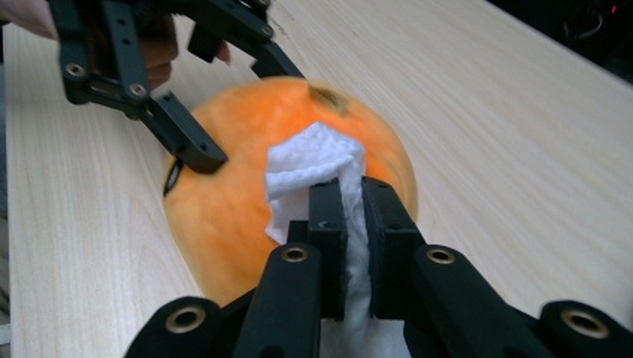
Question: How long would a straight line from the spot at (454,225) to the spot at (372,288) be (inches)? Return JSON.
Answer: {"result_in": 6.9}

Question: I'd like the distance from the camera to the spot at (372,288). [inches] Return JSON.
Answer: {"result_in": 3.2}

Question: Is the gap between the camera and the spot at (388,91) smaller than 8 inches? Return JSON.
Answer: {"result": false}

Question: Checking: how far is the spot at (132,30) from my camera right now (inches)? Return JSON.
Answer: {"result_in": 5.8}

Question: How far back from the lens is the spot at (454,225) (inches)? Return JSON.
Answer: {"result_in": 9.2}

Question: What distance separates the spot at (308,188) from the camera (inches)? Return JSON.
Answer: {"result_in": 3.9}

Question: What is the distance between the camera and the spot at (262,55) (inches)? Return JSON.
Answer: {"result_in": 7.4}

